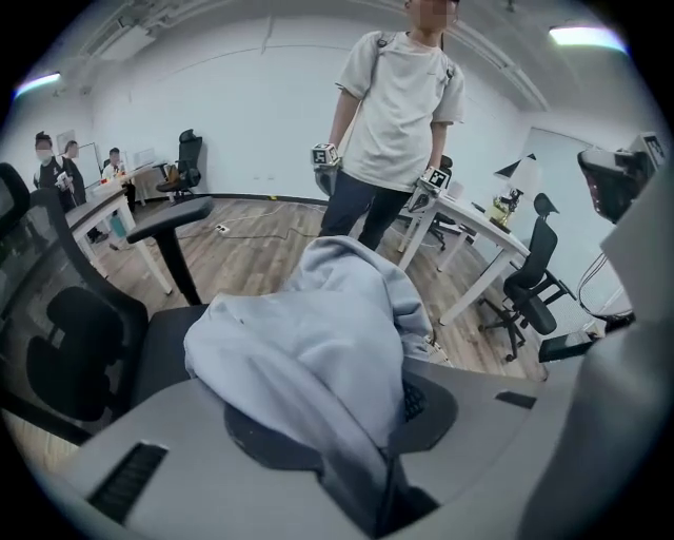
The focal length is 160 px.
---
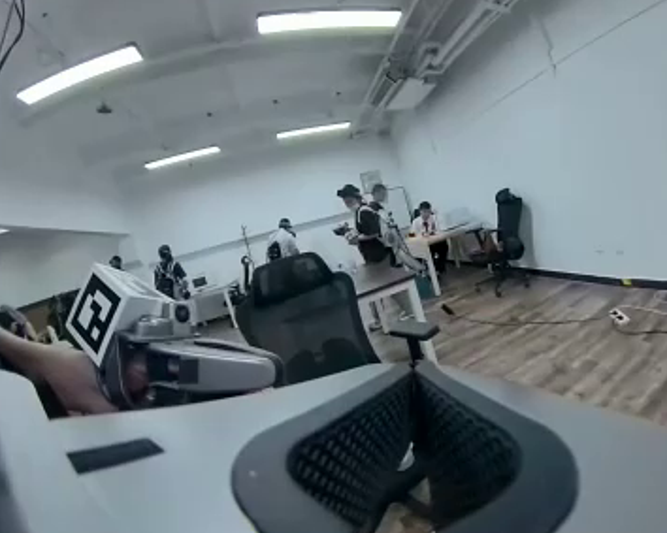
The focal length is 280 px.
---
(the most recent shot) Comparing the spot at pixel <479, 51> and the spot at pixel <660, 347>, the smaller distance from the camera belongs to the spot at pixel <660, 347>.
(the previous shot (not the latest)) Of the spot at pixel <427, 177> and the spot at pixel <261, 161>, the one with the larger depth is the spot at pixel <261, 161>.
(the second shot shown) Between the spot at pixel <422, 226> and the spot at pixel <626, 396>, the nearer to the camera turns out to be the spot at pixel <626, 396>.
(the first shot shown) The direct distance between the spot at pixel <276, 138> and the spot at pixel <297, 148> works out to 1.0 ft.
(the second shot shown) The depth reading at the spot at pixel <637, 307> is 4.2 ft.
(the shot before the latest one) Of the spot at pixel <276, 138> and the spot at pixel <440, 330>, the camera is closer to the spot at pixel <440, 330>.
